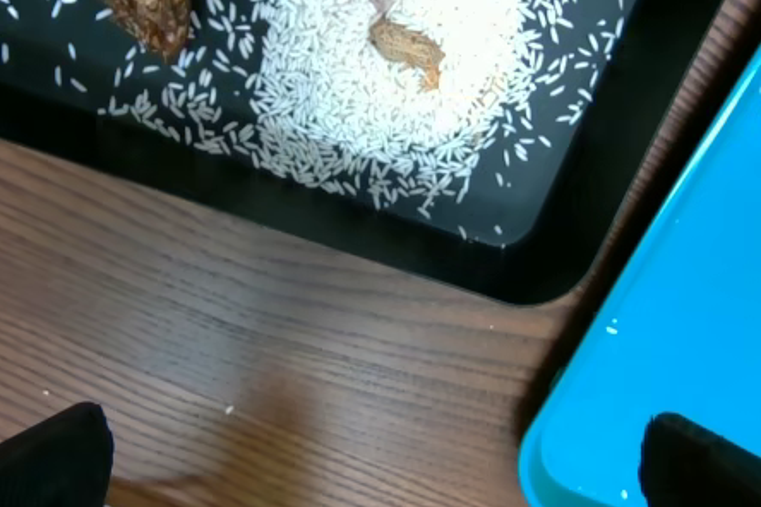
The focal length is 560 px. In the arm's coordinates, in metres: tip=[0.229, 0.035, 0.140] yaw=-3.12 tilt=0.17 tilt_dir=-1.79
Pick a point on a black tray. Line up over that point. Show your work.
Black tray: pixel (523, 268)
Going straight down, the gripper lands at: (363, 240)
Gap right in the picture: about 0.066 m
Gap up in the picture: about -0.017 m
Picture right, in the arm's axes = (cos(yaw), sin(yaw)) = (cos(-3.12), sin(-3.12)) = (-1.000, -0.022)
Picture up, in the arm's axes = (-sin(yaw), cos(yaw)) = (0.022, -1.000)
Move = gap right * picture right + gap up * picture up = 0.066 * (-1.000, -0.022) + (-0.017) * (0.022, -1.000) = (-0.066, 0.016) m
New position = tip + move = (0.229, 0.035) + (-0.066, 0.016) = (0.163, 0.051) m
Length of the move = sqrt((-0.066)^2 + 0.016^2) = 0.068 m
Lined up before the move (within 0.02 m)? 0.068 >= 0.02, so no
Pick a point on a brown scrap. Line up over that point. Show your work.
Brown scrap: pixel (405, 47)
Going straight down, the gripper lands at: (363, 240)
Gap right in the picture: about 0.014 m
Gap up in the picture: about 0.069 m
Picture right, in the arm's axes = (cos(yaw), sin(yaw)) = (cos(-3.12), sin(-3.12)) = (-1.000, -0.022)
Picture up, in the arm's axes = (-sin(yaw), cos(yaw)) = (0.022, -1.000)
Move = gap right * picture right + gap up * picture up = 0.014 * (-1.000, -0.022) + 0.069 * (0.022, -1.000) = (-0.012, -0.069) m
New position = tip + move = (0.229, 0.035) + (-0.012, -0.069) = (0.217, -0.034) m
Length of the move = sqrt((-0.012)^2 + (-0.069)^2) = 0.070 m
Lined up before the move (within 0.02 m)? 0.070 >= 0.02, so no
